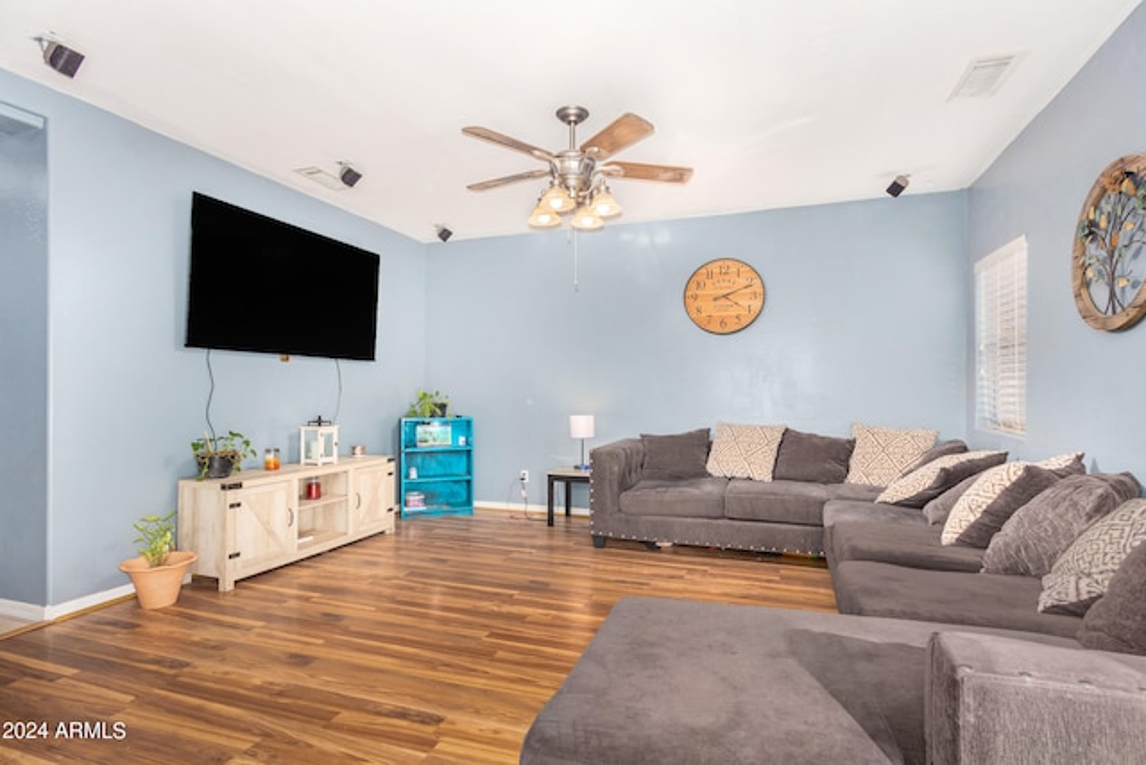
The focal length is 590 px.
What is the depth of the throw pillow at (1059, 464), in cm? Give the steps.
Endpoints: (1038, 465), (1085, 455)
Actual size ≈ 20.8 cm
Size in the image = √((1085 - 1038)² + (465 - 455)²) = 48 px
Depth = focal length · actual size / size in the image = 590 · 20.8 / 48 = 255.7 cm
